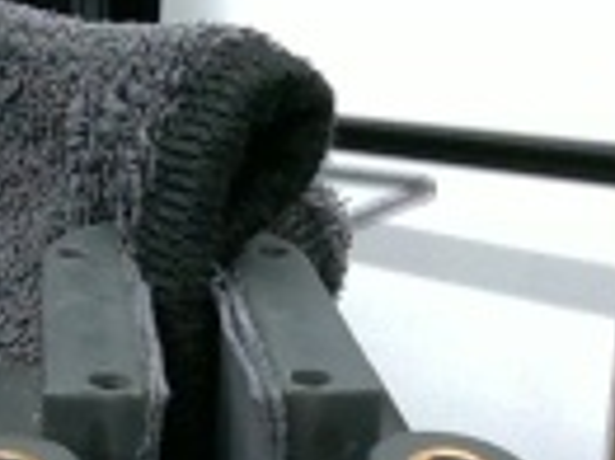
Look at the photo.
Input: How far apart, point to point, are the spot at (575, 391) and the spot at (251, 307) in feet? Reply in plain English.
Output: The distance is about 4.9 feet.
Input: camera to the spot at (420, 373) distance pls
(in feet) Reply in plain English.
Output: It's about 5.4 feet away.
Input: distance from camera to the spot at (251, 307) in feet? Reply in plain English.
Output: Around 0.3 feet.
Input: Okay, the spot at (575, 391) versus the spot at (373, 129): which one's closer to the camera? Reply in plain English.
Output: The spot at (373, 129) is closer.
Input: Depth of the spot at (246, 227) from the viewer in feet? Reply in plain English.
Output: Depth: 0.4 feet.
